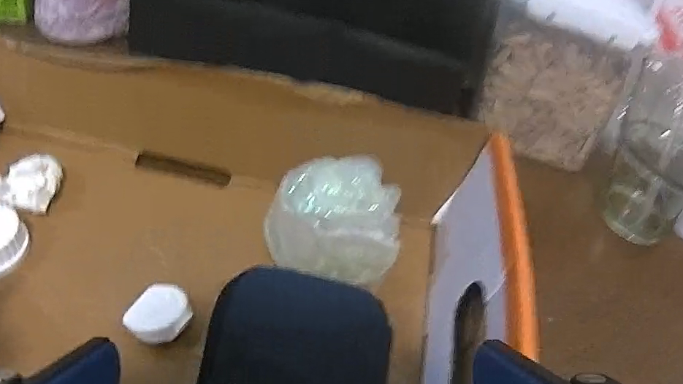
Question: Would taping a card over the left half of the image leave the open cardboard box at (166, 199) mostly uncovered? Format: JSON
Answer: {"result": "no"}

Question: If this photo is mirrored horizontally, which side of the dark blue pouch will the crumpled white paper ball be on, left or right? Format: JSON
Answer: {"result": "right"}

Question: Hit the crumpled white paper ball sideways toward the farthest side edge of the frame. Which way is that, left or right? Format: JSON
Answer: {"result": "right"}

Question: If the left half of the photo were blacked out, could you still see the part of the open cardboard box at (166, 199)? Format: JSON
Answer: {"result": "no"}

